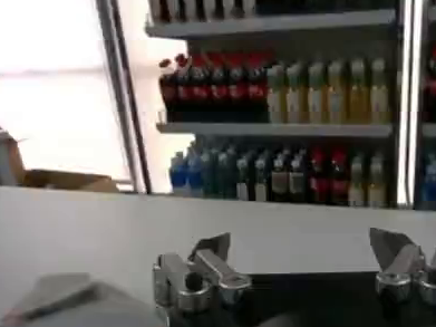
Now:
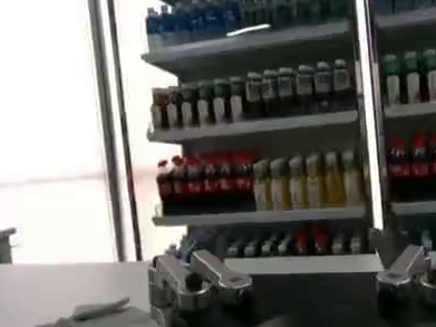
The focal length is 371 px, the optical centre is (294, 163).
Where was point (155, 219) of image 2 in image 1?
[159, 125]
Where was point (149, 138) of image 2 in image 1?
[148, 33]
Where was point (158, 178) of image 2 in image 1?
[161, 79]
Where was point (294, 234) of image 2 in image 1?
[310, 150]
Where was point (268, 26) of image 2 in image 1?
out of view
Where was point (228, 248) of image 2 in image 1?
[237, 160]
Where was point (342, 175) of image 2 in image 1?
[369, 89]
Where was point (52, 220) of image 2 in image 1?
[57, 116]
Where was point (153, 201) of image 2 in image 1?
[156, 105]
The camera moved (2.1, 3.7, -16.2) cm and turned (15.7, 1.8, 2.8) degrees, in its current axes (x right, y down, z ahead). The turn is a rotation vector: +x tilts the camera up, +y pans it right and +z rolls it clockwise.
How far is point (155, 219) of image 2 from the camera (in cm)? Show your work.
In image 1: (159, 125)
Lens distortion: small
Corrected for the turn = (159, 125) rotated by (-15.7, -1.8, -2.8) degrees = (145, 235)
Parallax in y = 235 − 219 = 16 px
Pixels from centre = 235 − 163 = 72 px
Depth = (focal length × move down − pixels from centre × move ahead) / parallax = (371 × 3.7 − 72 × (-16.2)) / 16 = (1372.7 − (-1166.4)) / 16 = 2539.1 / 16 = 158.7 cm
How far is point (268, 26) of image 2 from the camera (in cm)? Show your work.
In image 1: out of view, so can't triangulate
Estimated depth ≈ 149.9 cm
